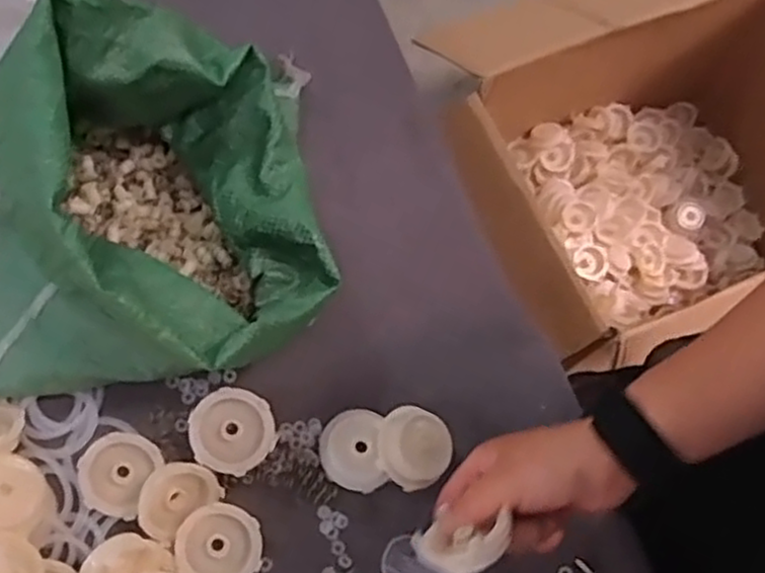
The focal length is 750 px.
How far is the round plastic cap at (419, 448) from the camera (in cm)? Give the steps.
Opposite edges: (411, 405), (411, 492)
True size ≈ 5.8 cm
Apparent size = 492 − 405 = 87 px
Distance from the camera = focal length × true size ÷ apparent size = 750 × 5.8 ÷ 87 = 50.0 cm
